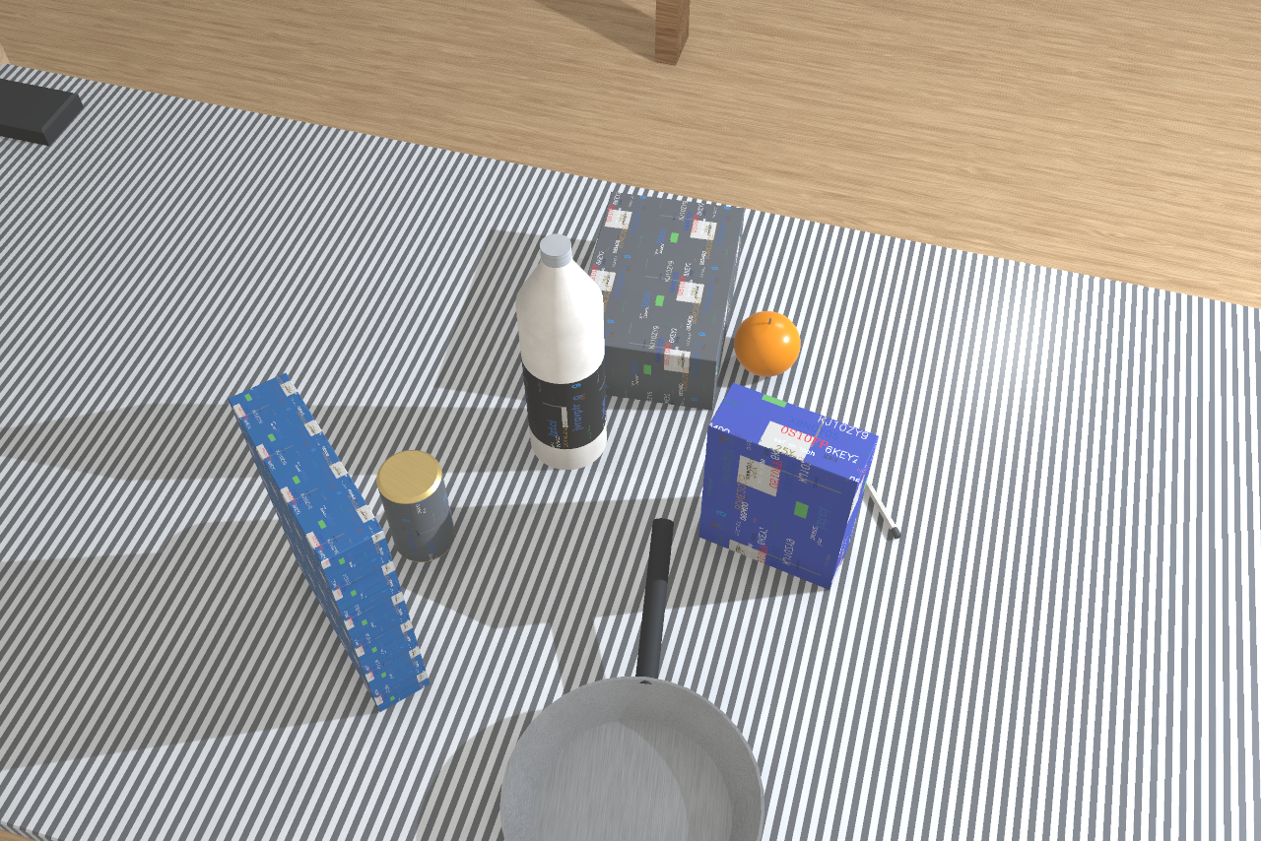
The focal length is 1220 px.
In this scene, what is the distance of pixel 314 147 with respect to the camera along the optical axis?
171.5cm

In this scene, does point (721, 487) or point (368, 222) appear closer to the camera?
point (721, 487)

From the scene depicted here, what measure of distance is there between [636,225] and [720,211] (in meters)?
0.107

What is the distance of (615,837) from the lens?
1123mm

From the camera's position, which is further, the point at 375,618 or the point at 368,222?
the point at 368,222

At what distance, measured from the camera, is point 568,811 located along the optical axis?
113.8 centimetres

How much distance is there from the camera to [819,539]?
122.2cm

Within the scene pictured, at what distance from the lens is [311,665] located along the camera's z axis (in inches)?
48.53

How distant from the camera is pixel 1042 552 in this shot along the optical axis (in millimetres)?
1312

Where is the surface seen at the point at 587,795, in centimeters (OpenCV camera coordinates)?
(-4.0, 35.4, 114.7)

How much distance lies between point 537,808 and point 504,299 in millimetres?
656

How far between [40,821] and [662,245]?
89.5 centimetres

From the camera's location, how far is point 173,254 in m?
1.587

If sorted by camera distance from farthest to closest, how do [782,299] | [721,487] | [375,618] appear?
[782,299] > [721,487] > [375,618]

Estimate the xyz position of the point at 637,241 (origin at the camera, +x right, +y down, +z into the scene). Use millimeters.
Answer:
(9, -216, 1472)

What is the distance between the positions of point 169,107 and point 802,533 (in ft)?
3.778

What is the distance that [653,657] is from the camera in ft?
3.891
